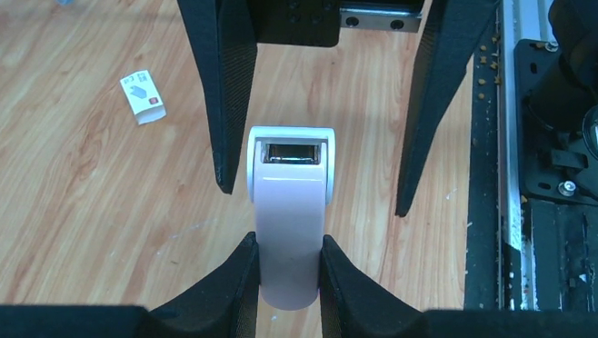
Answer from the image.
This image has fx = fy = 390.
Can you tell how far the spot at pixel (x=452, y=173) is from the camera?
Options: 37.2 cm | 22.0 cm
37.2 cm
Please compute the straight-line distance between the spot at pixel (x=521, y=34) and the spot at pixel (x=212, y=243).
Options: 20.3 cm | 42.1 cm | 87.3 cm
42.1 cm
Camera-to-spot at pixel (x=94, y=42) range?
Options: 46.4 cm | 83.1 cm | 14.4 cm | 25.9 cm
46.4 cm
